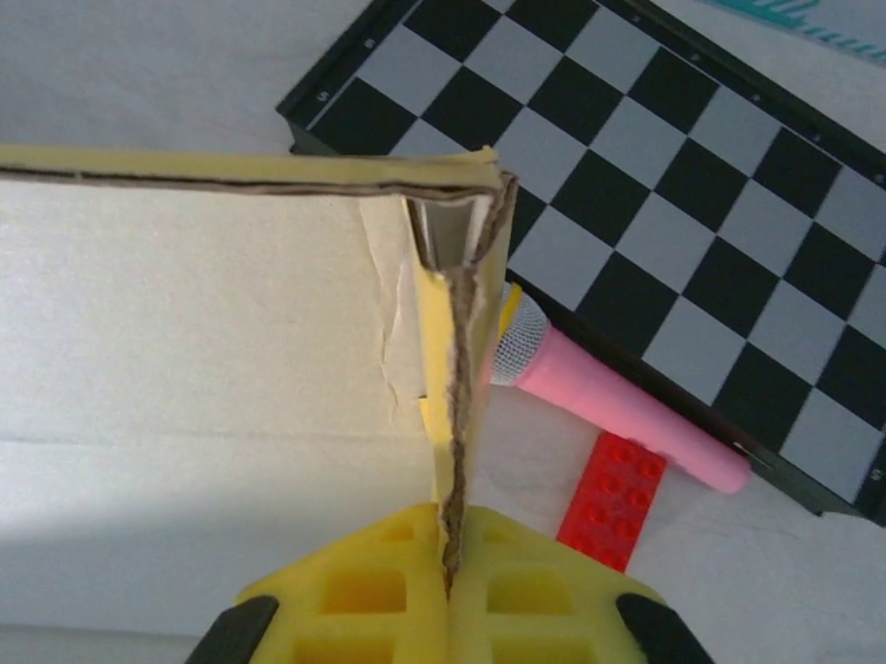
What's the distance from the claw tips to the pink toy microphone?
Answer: 7.6 inches.
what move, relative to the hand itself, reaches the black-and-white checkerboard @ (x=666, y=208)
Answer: 4.5 inches to the right, 0.3 inches up and 8.3 inches forward.
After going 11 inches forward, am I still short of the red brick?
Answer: No.
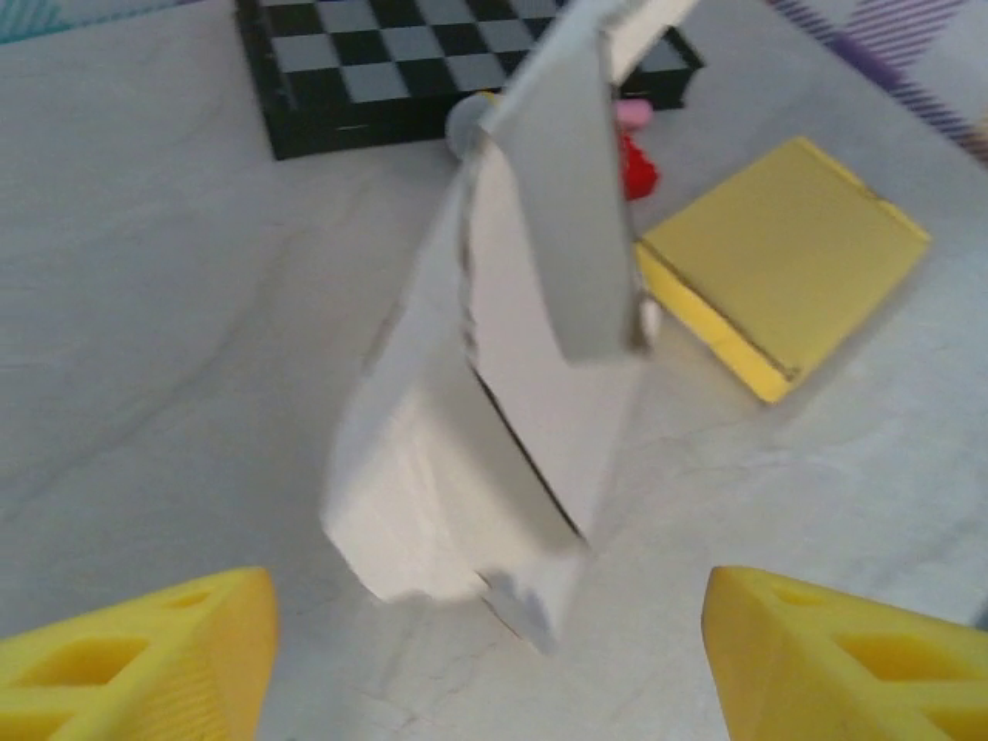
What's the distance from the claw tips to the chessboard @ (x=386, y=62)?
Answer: 17.5 inches.
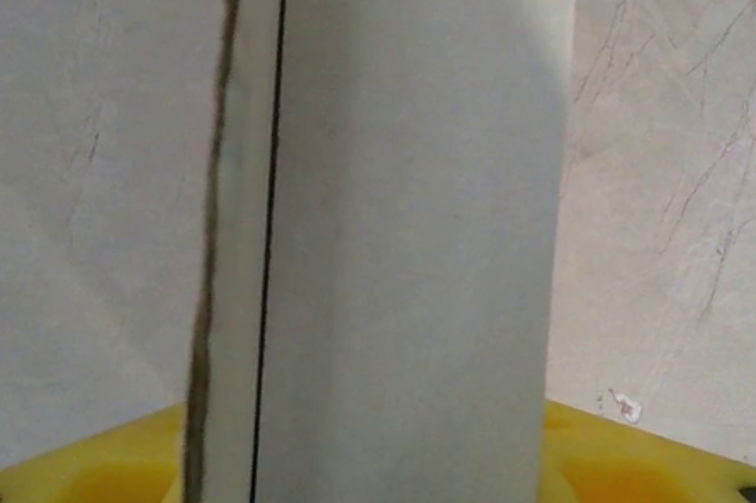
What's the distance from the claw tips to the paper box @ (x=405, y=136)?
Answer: 2.0 inches.
